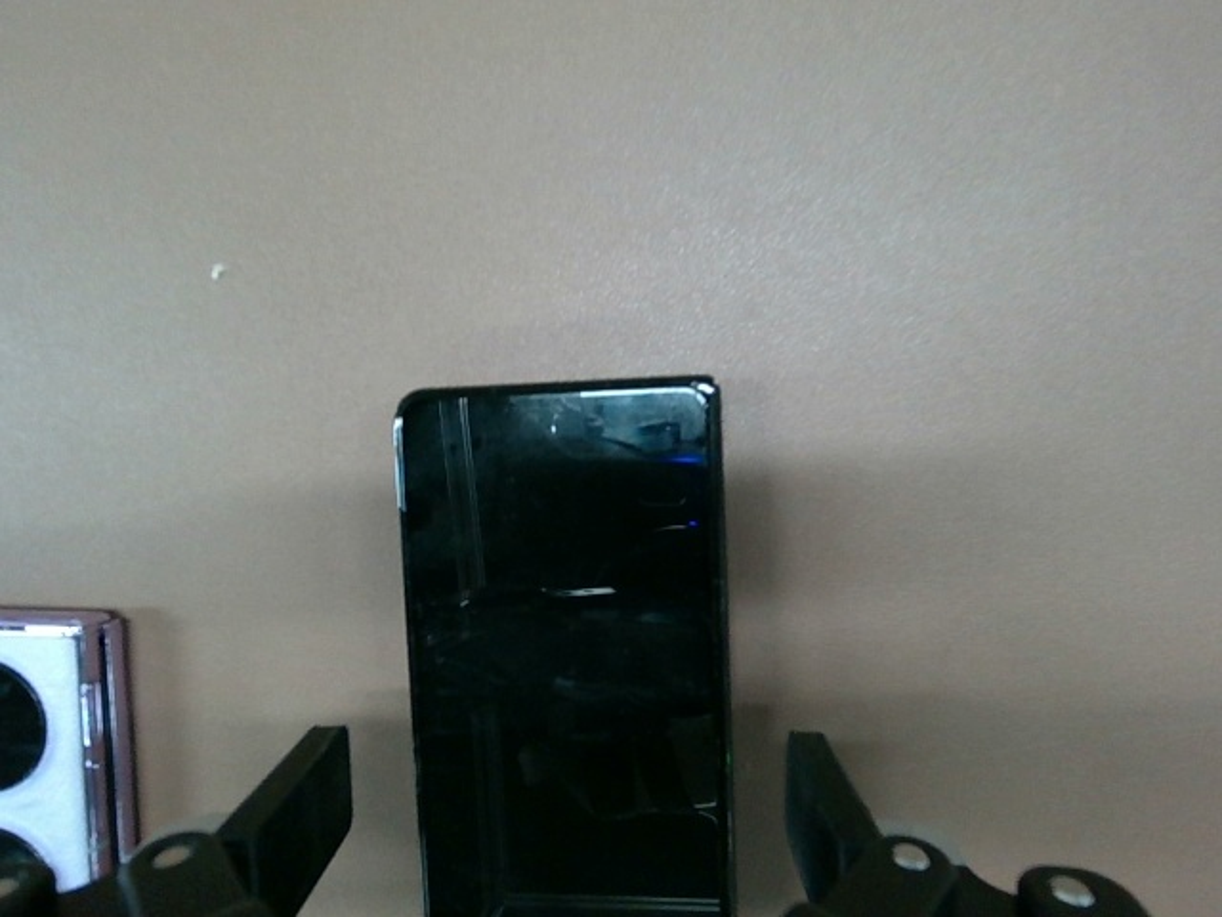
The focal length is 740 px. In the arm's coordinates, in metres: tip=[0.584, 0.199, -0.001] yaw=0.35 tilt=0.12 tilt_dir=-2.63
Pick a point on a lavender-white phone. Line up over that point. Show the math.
Lavender-white phone: pixel (56, 738)
Where the gripper would land: (570, 746)
Error right in the image ~ -0.120 m
Error up in the image ~ 0.001 m
Image right, in the arm's axes = (cos(yaw), sin(yaw)) = (cos(0.35), sin(0.35)) = (0.939, 0.343)
Image up, in the arm's axes = (-sin(yaw), cos(yaw)) = (-0.343, 0.939)
Move = error right * image right + error up * image up = -0.120 * (0.939, 0.343) + 0.001 * (-0.343, 0.939) = (-0.113, -0.040) m
Target = tip + move = (0.584, 0.199) + (-0.113, -0.040) = (0.471, 0.159) m
Distance to move = sqrt((-0.113)**2 + (-0.040)**2) = 0.120 m
Already lined up (within 0.02 m)? 0.120 >= 0.02, so no
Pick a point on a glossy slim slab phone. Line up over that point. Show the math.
Glossy slim slab phone: pixel (560, 640)
Where the gripper would land: (570, 746)
Error right in the image ~ 0.000 m
Error up in the image ~ 0.028 m
Image right, in the arm's axes = (cos(yaw), sin(yaw)) = (cos(0.35), sin(0.35)) = (0.939, 0.343)
Image up, in the arm's axes = (-sin(yaw), cos(yaw)) = (-0.343, 0.939)
Move = error right * image right + error up * image up = 0.000 * (0.939, 0.343) + 0.028 * (-0.343, 0.939) = (-0.010, 0.026) m
Target = tip + move = (0.584, 0.199) + (-0.010, 0.026) = (0.574, 0.225) m
Distance to move = sqrt((-0.010)**2 + 0.026**2) = 0.028 m
Already lined up (within 0.02 m)? 0.028 >= 0.02, so no
